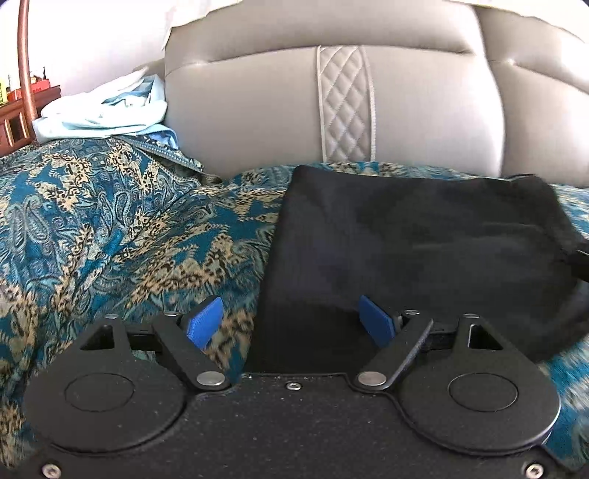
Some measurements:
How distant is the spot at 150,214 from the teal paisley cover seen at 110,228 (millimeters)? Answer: I'd say 85 mm.
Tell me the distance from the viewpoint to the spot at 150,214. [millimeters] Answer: I'd say 374 mm.
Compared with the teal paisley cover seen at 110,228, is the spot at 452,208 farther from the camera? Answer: No.
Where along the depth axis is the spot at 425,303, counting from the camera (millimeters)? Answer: 160 mm, roughly.
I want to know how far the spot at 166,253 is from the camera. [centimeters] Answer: The depth is 28.7 cm.
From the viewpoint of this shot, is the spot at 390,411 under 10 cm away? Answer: Yes.
